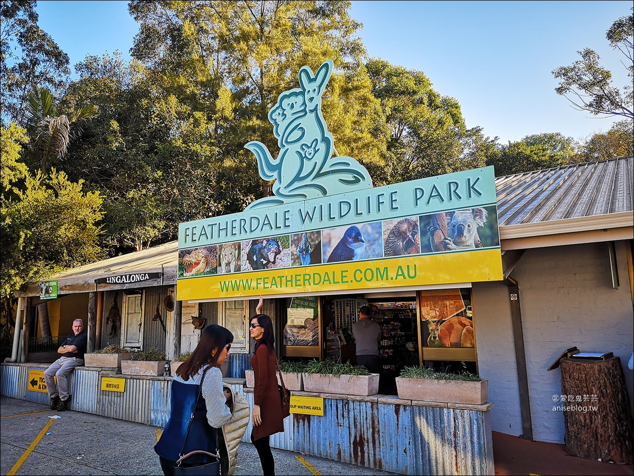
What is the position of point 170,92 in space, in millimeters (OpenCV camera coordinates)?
(-6352, -6277, 19844)

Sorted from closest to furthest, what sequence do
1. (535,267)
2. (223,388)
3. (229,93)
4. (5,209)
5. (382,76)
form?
1. (223,388)
2. (535,267)
3. (5,209)
4. (229,93)
5. (382,76)

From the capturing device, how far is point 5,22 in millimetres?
22625

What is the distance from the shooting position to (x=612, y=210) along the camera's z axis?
16.2 feet

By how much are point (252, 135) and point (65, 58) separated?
1228cm

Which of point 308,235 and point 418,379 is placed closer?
point 418,379

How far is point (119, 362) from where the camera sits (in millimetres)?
9273

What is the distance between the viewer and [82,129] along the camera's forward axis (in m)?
19.8

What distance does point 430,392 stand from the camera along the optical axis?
18.1 feet

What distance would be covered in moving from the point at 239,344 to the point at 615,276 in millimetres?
6824

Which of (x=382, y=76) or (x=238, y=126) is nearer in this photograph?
(x=238, y=126)

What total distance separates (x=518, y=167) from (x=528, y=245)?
80.6ft

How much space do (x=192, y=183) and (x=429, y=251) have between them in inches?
576

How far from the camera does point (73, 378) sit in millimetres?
9742

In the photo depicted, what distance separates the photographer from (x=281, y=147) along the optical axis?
25.1 feet

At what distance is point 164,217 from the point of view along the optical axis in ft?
60.7

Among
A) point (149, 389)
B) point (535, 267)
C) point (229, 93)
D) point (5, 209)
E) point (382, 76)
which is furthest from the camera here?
point (382, 76)

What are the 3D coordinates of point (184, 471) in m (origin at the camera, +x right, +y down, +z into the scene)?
(-0.98, 1.72, 3.38)

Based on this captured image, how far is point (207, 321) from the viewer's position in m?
10.3

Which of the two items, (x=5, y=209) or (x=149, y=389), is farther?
(x=5, y=209)

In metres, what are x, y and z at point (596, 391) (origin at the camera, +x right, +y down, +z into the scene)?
(3.27, 1.80, 5.37)

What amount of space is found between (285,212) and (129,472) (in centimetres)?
401

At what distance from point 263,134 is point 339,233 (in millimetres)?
13979
